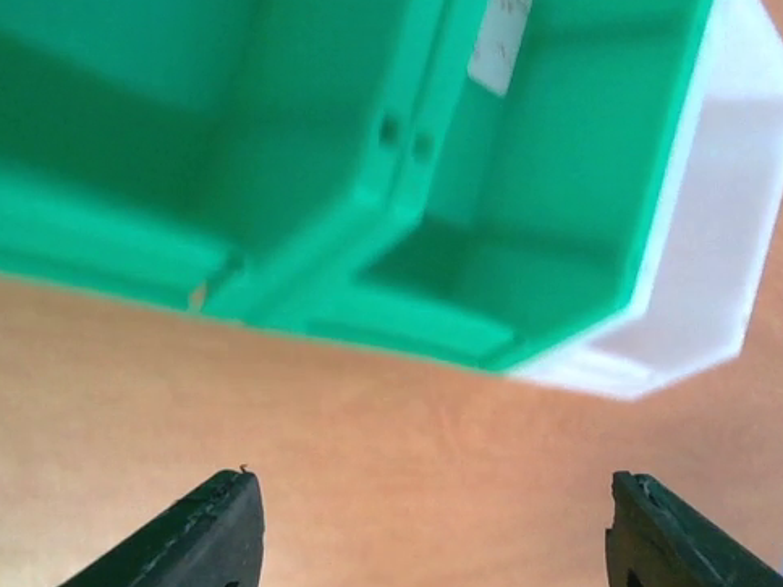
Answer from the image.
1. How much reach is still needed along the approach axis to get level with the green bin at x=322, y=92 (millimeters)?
90 millimeters
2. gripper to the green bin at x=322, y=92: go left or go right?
left
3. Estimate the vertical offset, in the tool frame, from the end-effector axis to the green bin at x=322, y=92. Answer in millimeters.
46 millimeters up
